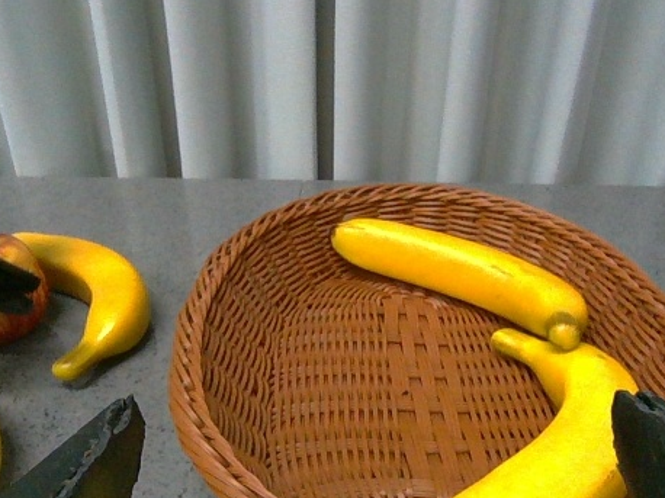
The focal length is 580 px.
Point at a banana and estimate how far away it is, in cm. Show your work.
Location: (497, 282)
Edges: (341, 222), (587, 322)
Size in pixels = √((587 - 341)² + (322 - 222)²) = 266 px
Actual size ≈ 17.6 cm
Distance from the camera = focal length · actual size / size in pixels = 580 · 17.6 / 266 = 38.4 cm
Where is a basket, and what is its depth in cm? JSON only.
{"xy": [343, 395], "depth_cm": 32.5}
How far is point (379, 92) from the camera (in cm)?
62.1
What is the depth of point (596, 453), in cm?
24.8
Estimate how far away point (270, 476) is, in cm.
27.5
